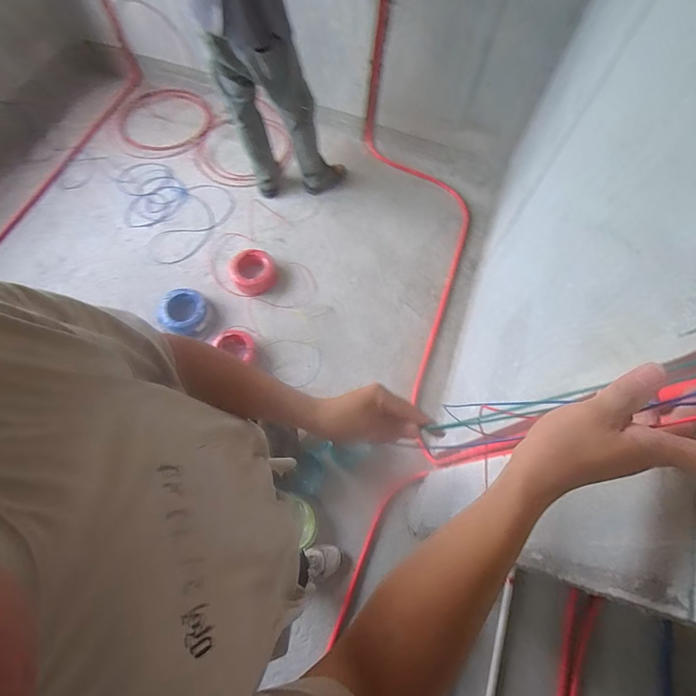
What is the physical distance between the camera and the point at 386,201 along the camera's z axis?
2039 mm

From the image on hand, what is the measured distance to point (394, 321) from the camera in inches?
69.64

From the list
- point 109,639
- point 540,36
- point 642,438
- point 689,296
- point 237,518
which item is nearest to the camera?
point 109,639

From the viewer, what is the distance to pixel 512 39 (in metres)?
1.569

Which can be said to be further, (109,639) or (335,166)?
(335,166)

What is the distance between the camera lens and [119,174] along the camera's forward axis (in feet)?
6.889

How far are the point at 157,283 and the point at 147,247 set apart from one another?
24.6 cm

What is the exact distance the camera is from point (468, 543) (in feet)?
1.047

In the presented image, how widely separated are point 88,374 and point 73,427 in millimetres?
46

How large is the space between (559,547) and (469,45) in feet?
6.439

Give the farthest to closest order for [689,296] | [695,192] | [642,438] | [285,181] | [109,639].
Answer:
[285,181] > [695,192] > [689,296] > [642,438] > [109,639]

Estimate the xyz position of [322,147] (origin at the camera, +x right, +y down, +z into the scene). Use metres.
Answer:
(-0.137, -1.090, 2.064)

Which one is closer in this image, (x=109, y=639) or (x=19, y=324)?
(x=109, y=639)

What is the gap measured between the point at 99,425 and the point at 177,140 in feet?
8.288

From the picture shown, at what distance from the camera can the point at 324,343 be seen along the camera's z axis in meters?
1.743

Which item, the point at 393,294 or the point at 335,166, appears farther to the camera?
the point at 335,166

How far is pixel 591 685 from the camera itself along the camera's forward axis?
1295 mm

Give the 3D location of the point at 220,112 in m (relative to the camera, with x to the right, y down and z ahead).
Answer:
(-0.727, -1.341, 2.152)

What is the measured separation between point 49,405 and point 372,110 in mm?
2259

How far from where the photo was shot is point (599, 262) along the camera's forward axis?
0.631 m

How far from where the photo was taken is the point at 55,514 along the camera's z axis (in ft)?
0.625

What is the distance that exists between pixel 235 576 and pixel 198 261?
1831 millimetres

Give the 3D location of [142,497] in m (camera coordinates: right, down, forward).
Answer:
(-0.127, 0.092, 0.234)
